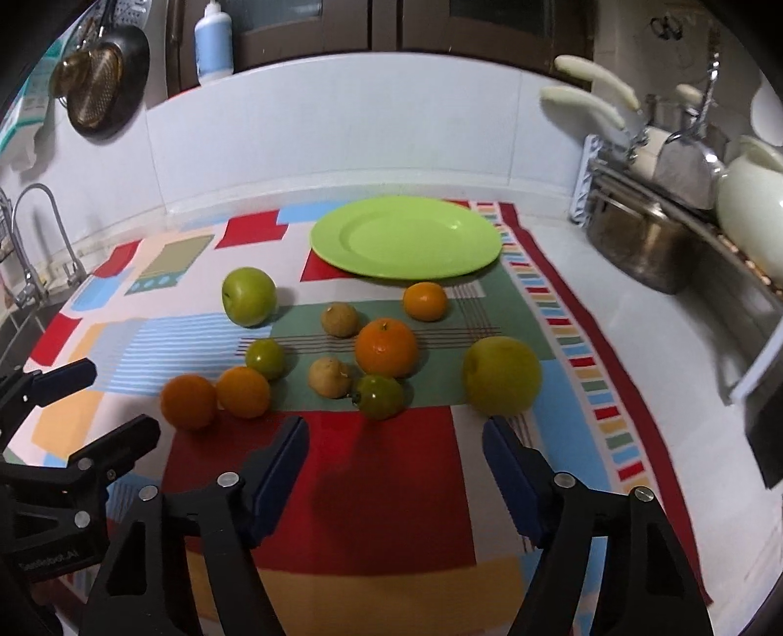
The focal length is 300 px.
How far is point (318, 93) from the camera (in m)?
0.31
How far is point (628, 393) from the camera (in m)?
0.19
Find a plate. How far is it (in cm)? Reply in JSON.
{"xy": [384, 237], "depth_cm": 34.3}
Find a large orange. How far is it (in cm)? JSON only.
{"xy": [387, 350], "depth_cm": 18.3}
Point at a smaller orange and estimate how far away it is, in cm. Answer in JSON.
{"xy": [243, 389], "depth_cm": 16.2}
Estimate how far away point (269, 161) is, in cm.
36.9
